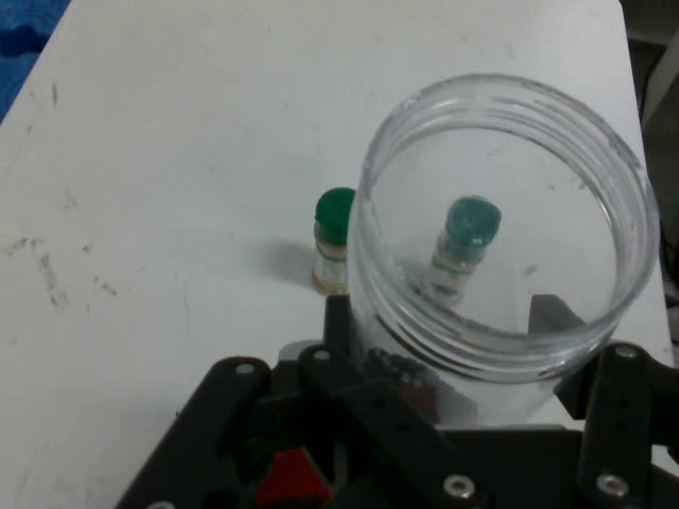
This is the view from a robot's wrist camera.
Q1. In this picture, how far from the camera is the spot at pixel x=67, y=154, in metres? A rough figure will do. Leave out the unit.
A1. 0.58

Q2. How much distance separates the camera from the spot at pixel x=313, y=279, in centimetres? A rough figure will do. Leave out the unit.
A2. 52

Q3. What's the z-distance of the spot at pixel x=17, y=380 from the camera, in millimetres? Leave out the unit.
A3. 468

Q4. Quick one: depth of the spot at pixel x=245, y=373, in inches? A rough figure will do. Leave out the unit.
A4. 6

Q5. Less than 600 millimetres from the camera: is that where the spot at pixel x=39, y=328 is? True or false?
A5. True

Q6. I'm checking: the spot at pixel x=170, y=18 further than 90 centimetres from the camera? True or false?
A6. False

